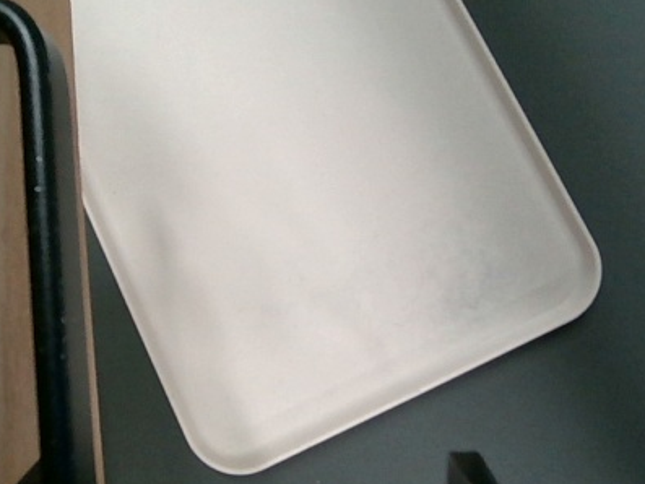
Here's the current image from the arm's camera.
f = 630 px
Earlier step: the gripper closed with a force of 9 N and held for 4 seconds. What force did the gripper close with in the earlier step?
The gripper closed with a force of 9 N.

What's the depth to the spot located at x=46, y=298? Round it. Write numbers in words.
Twelve centimetres.

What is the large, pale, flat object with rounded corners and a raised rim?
It is a tray.

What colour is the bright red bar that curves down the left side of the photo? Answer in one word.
Black

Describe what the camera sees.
A pale, empty tray with rounded corners lies at an angle on a dark grey surface. Along the left side there is a wood-toned area with a curved black bar in front of it. A small black object pokes in at the bottom edge.

